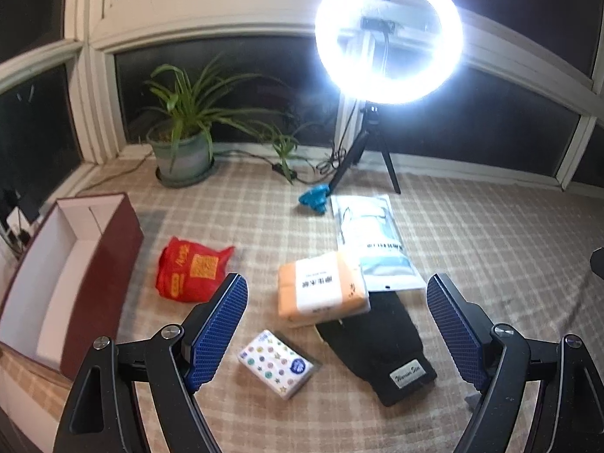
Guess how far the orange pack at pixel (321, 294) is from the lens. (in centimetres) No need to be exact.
Around 30 centimetres.

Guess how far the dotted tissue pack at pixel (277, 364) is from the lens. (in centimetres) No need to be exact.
Around 25 centimetres.

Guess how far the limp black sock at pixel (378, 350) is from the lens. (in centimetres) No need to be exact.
Around 29 centimetres.

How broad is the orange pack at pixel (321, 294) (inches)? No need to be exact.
4 inches

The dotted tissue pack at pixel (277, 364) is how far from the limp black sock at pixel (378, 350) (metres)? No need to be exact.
Roughly 0.12 metres.

